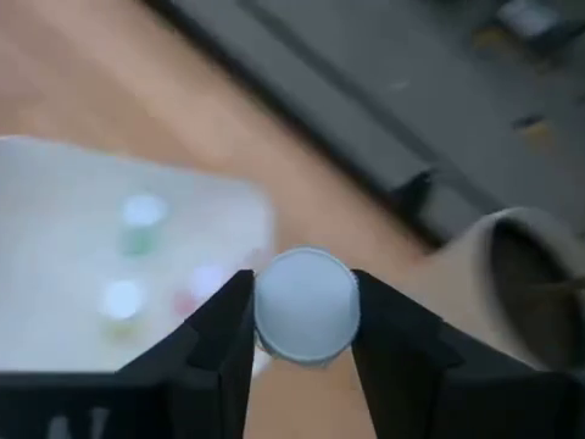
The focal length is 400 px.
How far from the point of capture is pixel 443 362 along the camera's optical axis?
6.2 centimetres

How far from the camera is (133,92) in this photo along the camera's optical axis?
386 millimetres

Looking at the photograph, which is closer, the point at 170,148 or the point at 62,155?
the point at 62,155

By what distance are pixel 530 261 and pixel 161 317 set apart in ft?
0.992

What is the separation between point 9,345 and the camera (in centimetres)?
25.5

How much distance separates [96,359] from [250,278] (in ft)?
0.769

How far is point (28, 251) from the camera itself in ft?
0.932

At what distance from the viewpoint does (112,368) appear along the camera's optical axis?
277 mm

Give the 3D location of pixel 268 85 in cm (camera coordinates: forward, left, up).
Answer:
(46.3, 2.9, 15.7)

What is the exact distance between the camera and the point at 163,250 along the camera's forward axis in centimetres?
33.0

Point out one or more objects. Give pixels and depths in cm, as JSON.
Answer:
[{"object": "white plant pot", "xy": [541, 287], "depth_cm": 31.7}, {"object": "pale-capped medicine bottle", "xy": [304, 304], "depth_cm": 9.2}]

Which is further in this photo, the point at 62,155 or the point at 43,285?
the point at 43,285

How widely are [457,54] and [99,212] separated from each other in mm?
2197

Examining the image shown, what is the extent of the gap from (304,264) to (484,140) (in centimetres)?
197.6

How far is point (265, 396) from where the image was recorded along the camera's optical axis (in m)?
0.323

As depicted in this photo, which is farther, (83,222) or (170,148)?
(170,148)

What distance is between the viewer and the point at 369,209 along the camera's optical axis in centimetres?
46.6

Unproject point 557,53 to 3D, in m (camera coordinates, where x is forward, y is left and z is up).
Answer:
(2.343, -1.520, 0.957)
